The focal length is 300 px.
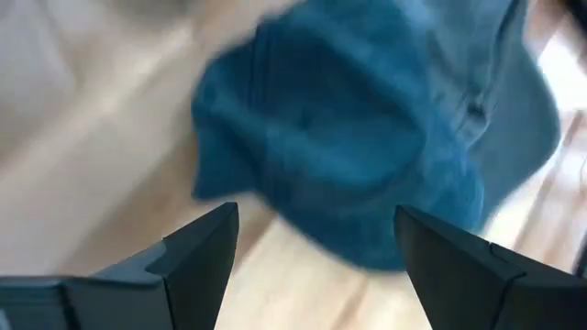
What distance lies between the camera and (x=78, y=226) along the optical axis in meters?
0.177

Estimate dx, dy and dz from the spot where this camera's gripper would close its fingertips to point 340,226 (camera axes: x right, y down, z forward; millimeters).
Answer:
(22, 23, 104)

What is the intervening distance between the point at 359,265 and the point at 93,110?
0.219m

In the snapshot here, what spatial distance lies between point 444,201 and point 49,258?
0.260 meters

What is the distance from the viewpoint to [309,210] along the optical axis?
0.201m

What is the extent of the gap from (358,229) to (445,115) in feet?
0.480

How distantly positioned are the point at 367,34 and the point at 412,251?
0.152 m

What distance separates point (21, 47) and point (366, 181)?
0.224 meters

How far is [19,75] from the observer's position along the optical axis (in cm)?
17.3

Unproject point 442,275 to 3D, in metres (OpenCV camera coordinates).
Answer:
(0.040, 0.029, 0.080)

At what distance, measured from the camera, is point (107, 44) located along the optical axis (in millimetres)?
191

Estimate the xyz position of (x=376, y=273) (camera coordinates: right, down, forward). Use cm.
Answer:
(6.8, 8.9, 24.9)

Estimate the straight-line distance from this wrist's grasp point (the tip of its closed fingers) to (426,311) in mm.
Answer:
43

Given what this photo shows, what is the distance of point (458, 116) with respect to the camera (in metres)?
0.278

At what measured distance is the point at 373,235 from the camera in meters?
0.219

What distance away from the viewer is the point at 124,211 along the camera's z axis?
18.7cm

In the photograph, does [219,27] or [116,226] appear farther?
[219,27]

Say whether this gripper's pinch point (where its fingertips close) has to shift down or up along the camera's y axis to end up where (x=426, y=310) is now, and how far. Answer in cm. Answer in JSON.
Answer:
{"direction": "down", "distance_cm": 2.3}

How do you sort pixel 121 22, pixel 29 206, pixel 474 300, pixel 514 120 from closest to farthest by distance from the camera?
pixel 474 300 → pixel 29 206 → pixel 121 22 → pixel 514 120

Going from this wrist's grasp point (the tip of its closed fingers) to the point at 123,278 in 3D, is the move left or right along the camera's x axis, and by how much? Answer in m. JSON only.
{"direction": "left", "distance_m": 0.042}

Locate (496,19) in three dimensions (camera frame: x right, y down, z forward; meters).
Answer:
(0.186, -0.137, 0.271)

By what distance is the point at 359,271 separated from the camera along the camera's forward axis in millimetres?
244

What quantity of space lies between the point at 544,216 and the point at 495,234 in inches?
3.24

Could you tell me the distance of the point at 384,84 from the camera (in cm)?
18.5

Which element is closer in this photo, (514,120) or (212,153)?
(212,153)

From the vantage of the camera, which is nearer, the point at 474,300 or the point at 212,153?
the point at 474,300

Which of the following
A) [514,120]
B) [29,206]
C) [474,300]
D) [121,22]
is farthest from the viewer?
[514,120]
